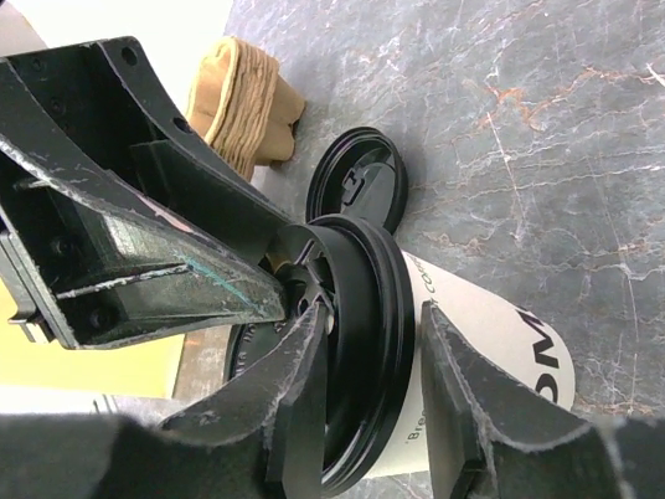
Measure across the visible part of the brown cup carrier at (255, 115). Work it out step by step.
True span ≈ 12.1 cm
Edges: (201, 61), (292, 152)
Apparent span = √((292 - 201)² + (152 - 61)²) = 129 px
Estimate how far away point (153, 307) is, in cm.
19.6
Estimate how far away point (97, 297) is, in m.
0.199
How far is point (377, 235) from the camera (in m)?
0.163
